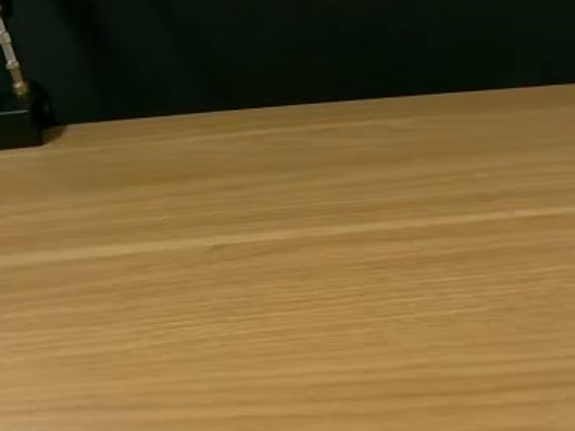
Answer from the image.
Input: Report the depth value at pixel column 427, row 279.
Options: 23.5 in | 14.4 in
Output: 14.4 in
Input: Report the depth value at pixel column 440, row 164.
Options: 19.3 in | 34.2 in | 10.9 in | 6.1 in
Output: 19.3 in
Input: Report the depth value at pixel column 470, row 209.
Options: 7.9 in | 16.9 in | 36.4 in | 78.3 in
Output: 16.9 in
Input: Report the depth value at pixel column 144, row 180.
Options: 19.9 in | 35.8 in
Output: 19.9 in
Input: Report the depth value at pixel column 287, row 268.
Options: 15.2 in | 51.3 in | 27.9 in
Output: 15.2 in
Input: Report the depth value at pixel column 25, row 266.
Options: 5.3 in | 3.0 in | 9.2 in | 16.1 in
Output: 16.1 in
